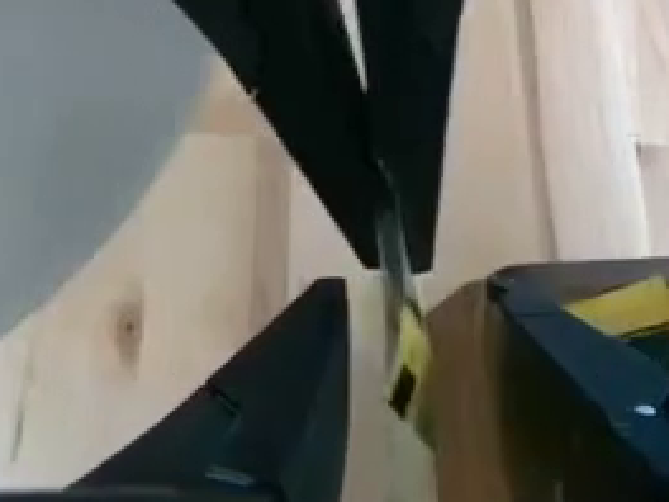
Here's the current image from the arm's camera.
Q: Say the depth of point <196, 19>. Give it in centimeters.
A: 10.2 cm.
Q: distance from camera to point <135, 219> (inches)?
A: About 10.4 in.
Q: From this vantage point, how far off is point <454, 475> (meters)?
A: About 0.256 m.
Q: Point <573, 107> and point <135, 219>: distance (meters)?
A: About 0.167 m, straight-line.
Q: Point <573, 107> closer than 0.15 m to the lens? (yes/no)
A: No
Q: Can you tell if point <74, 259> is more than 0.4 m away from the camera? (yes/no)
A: No
